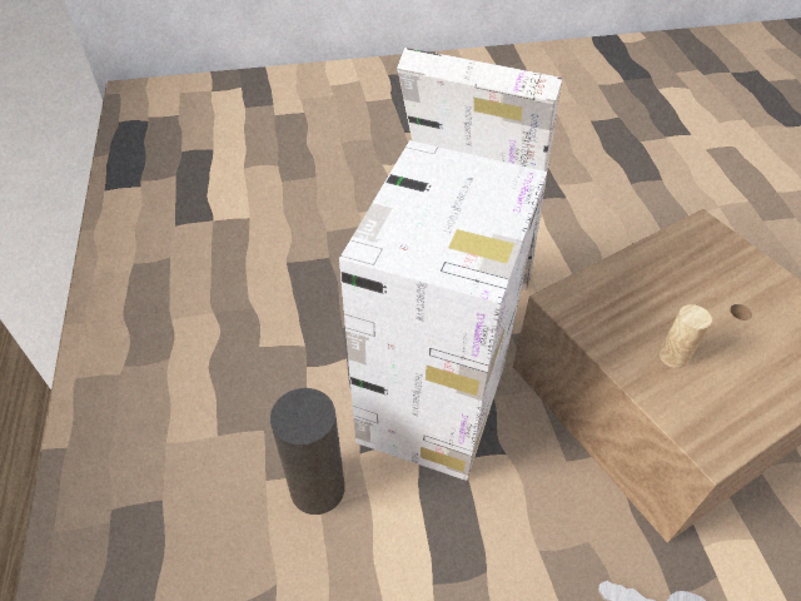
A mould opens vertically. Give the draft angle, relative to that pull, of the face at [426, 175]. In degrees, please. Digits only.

90

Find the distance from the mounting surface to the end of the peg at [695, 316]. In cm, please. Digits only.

3.0

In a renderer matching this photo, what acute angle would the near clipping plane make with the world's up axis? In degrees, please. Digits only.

49

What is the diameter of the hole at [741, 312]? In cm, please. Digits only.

1.1

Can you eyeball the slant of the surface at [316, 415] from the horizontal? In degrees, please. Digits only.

0

